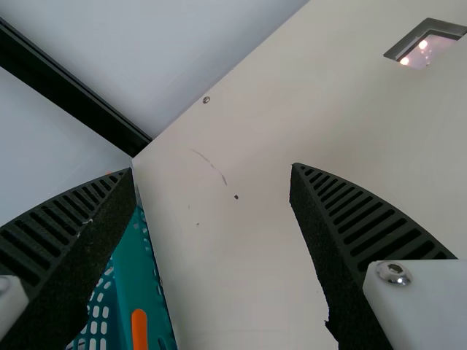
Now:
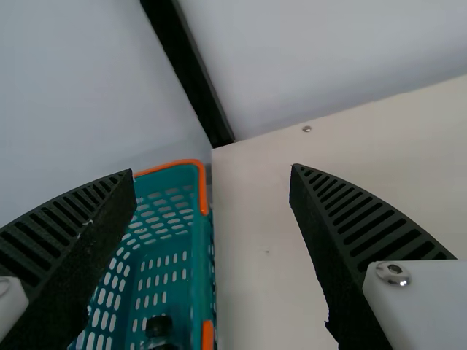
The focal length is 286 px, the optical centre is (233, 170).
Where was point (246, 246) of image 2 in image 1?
[179, 229]
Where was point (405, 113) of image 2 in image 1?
[283, 46]
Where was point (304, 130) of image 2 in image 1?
[204, 101]
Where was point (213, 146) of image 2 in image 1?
[132, 156]
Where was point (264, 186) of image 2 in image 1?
[182, 168]
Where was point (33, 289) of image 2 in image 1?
on the gripper
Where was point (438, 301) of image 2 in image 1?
on the gripper
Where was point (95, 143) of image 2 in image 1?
[24, 203]
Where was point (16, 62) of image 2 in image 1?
out of view
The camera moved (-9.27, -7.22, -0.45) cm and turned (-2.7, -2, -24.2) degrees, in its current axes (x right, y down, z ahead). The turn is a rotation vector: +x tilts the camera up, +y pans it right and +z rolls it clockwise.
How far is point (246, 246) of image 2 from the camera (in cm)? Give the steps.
In image 1: (179, 229)
Lens distortion: small
Without the rotation = (179, 229) rotated by (2.7, 2, 24.2) degrees = (173, 190)
Parallax in x = 173 - 246 = -73 px
Pixels from centre = 173 - 233 = -60 px
Depth = (focal length × move right - pixels from centre × move ahead) / parallax = (286 × (-9.27) - (-60) × (-0.45)) / (-73) = (-2651.22 - 27) / (-73) = -2678.22 / (-73) = 36.7 cm
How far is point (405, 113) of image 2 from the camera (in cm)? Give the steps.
In image 1: (283, 46)
Lens distortion: small
Without the rotation = (283, 46) rotated by (2.7, 2, 24.2) degrees = (345, 63)
Parallax in x = 345 - 405 = -60 px
Pixels from centre = 345 - 233 = 112 px
Depth = (focal length × move right - pixels from centre × move ahead) / parallax = (286 × (-9.27) - 112 × (-0.45)) / (-60) = (-2651.22 - (-50.4)) / (-60) = -2600.82 / (-60) = 43.3 cm
